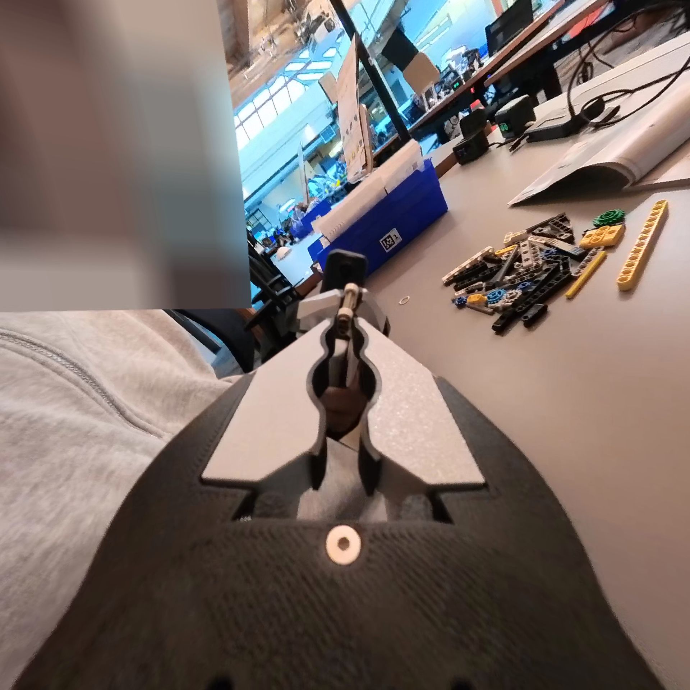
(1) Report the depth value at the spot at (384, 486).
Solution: Looks like 3.0 in.
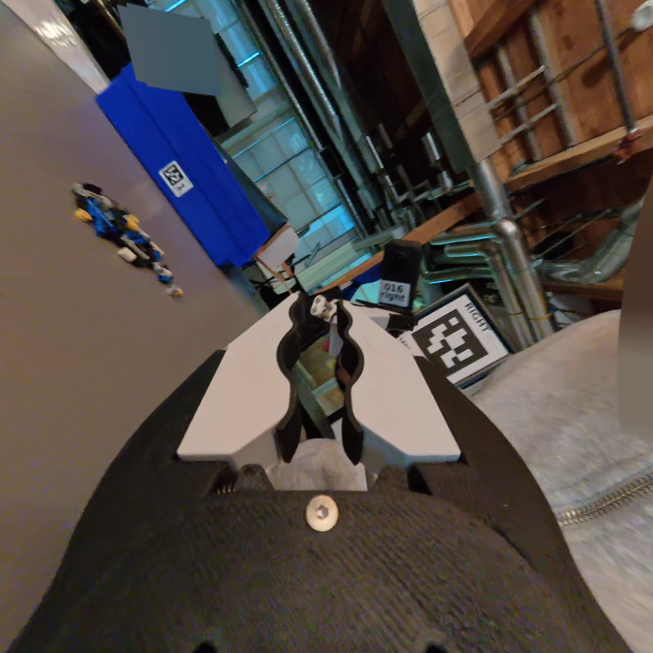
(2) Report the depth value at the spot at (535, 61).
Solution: Looks like 91.0 in.
